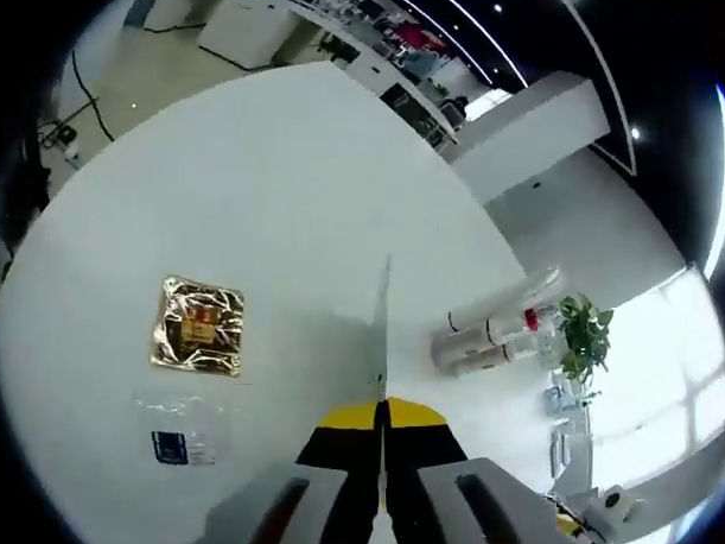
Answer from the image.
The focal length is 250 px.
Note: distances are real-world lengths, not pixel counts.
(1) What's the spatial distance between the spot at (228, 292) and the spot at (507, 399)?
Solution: approx 528 mm
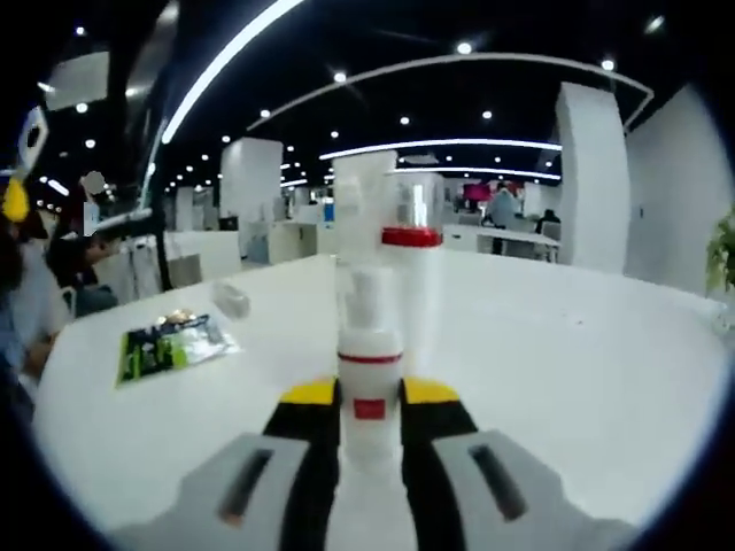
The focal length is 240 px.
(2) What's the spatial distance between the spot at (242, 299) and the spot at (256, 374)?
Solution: approx 161 mm
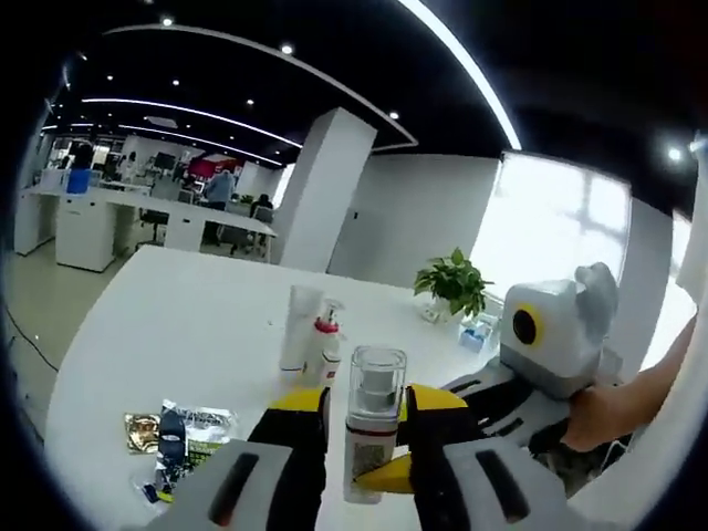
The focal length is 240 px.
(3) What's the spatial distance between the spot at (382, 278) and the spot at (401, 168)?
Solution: approx 1692 mm
